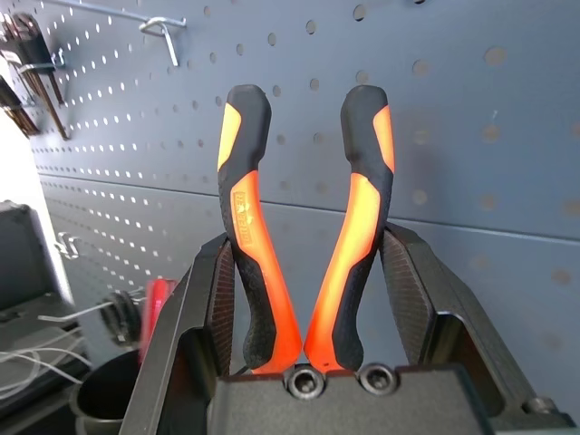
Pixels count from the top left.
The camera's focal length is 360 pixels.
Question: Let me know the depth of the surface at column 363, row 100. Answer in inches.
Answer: 4.7 inches

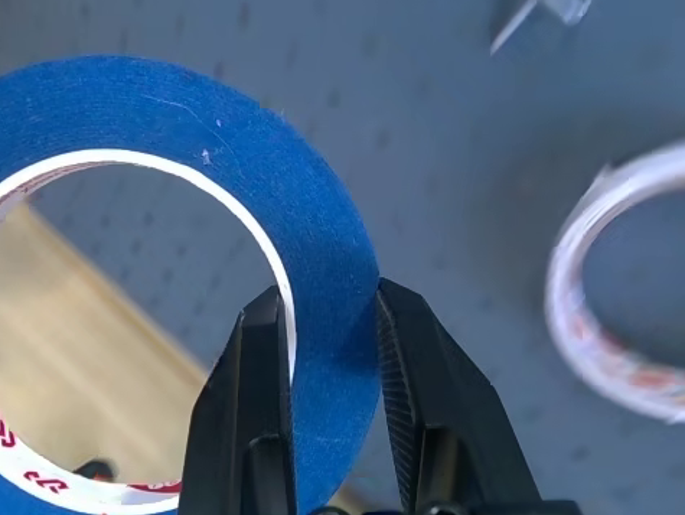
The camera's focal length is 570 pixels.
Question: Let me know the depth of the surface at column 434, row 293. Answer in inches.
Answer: 11.7 inches

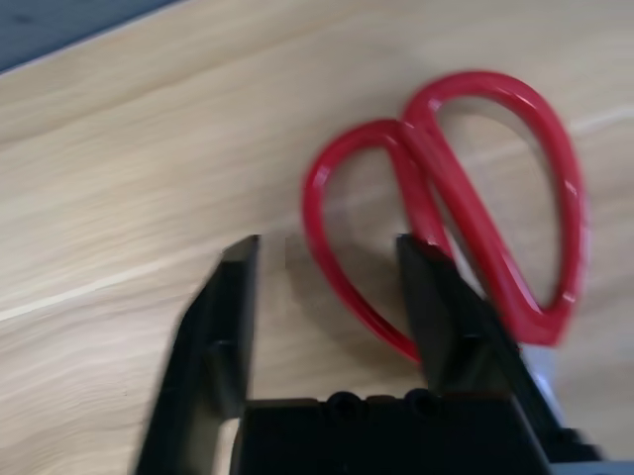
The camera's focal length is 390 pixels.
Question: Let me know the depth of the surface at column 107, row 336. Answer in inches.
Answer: 6.7 inches

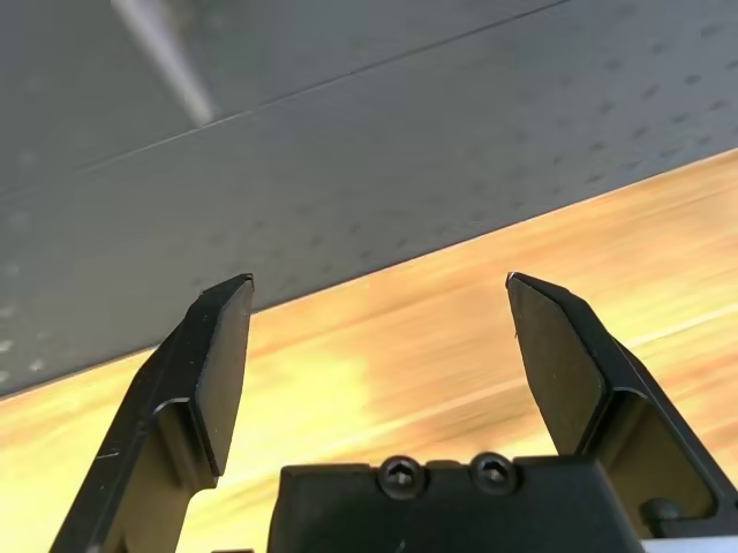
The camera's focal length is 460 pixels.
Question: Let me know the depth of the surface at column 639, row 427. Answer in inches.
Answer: 3.0 inches

